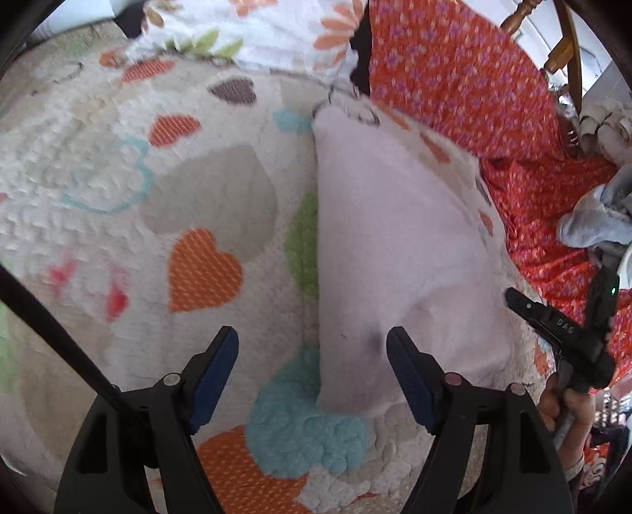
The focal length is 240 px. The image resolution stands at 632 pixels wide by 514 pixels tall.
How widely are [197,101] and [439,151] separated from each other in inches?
18.22

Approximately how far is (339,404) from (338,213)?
12.4cm

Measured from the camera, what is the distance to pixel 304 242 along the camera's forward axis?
7.68 inches

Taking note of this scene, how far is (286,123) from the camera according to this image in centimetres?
26.4

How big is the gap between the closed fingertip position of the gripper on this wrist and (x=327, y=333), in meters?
0.010

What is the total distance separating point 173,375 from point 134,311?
0.257 feet

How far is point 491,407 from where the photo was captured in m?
0.054

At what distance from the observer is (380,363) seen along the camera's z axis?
0.120m

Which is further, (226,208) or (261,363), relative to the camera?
(226,208)

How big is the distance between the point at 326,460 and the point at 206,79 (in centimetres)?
44.5

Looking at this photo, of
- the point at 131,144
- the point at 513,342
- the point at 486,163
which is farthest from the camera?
the point at 486,163

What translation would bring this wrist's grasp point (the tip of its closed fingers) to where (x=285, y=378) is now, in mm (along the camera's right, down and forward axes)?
(-17, 38, 11)

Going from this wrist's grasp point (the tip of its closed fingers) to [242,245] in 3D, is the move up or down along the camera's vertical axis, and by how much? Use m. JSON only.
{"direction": "up", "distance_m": 0.049}

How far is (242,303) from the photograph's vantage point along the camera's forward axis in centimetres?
15.4

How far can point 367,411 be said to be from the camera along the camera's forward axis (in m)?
0.110

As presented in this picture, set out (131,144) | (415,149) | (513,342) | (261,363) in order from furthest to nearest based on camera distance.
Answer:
1. (415,149)
2. (513,342)
3. (131,144)
4. (261,363)

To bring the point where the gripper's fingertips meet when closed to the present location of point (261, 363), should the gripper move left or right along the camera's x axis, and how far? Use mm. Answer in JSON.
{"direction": "left", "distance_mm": 32}

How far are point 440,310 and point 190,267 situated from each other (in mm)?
182

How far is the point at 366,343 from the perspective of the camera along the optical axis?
12.4 centimetres

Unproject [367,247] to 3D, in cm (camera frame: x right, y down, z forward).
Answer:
(3.6, -1.1, 15.5)

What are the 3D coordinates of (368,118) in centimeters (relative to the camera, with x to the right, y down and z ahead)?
(9.4, -24.6, 34.9)

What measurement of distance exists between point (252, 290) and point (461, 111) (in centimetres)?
66.2

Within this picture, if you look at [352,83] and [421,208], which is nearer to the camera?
[421,208]

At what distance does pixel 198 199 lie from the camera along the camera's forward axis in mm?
175

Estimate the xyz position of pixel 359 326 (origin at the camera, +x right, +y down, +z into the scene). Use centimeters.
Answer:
(2.5, 3.4, 12.8)

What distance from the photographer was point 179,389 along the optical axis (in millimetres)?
65

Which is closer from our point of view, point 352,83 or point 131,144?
point 131,144
